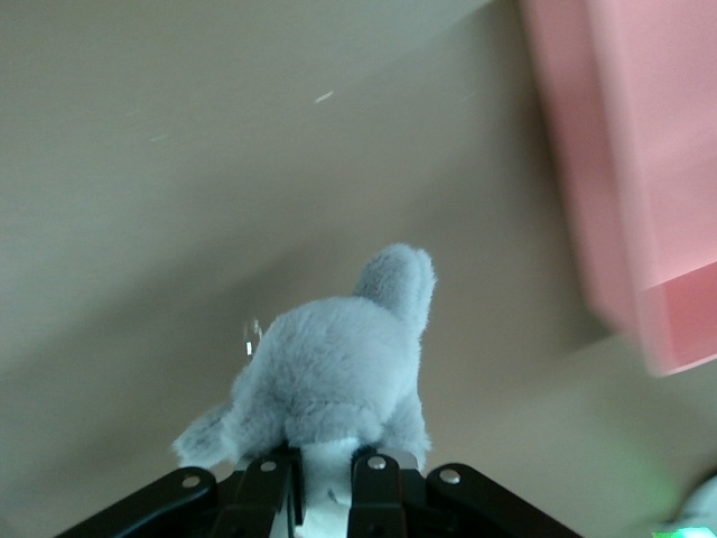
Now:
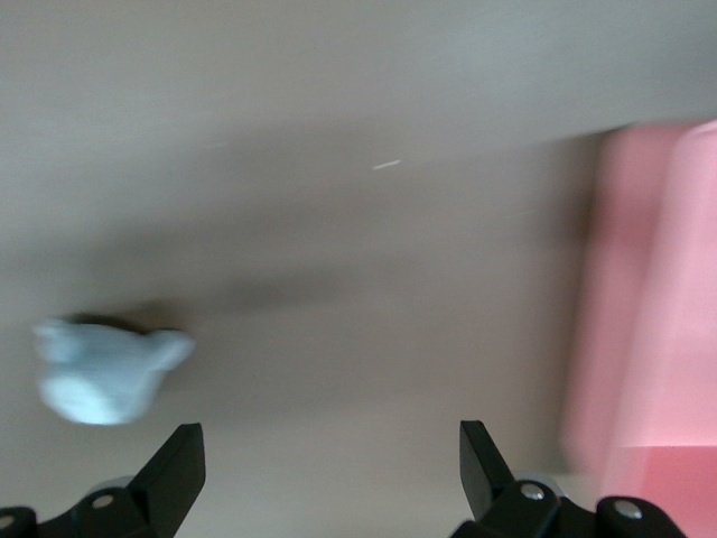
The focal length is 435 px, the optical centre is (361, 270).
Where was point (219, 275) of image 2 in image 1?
[214, 259]
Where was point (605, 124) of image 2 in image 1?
out of view
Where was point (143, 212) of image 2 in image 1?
[120, 223]
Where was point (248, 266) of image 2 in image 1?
[238, 239]
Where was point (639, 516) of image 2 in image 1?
on the gripper
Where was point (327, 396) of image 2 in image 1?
hidden
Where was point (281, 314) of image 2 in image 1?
[288, 275]
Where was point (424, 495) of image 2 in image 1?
[489, 406]
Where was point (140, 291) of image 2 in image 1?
[146, 305]
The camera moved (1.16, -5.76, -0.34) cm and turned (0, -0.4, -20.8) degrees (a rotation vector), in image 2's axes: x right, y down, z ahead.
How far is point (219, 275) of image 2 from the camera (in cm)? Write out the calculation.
In image 1: (214, 259)
Lens distortion: small
With the camera's turn undone = (214, 259) rotated by (0, 0.4, 20.8) degrees = (231, 208)
Shift in y = 208 - 275 = -67 px
Pixels from centre = 208 - 270 = -62 px
Depth = (focal length × move down - pixels from centre × move ahead) / shift = (435 × (-5.76) - (-62) × (-0.34)) / (-67) = (-2505.6 - 21.08) / (-67) = -2526.68 / (-67) = 37.7 cm
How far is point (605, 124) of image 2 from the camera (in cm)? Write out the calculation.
In image 1: out of view, so can't triangulate
Depth ≈ 31.6 cm
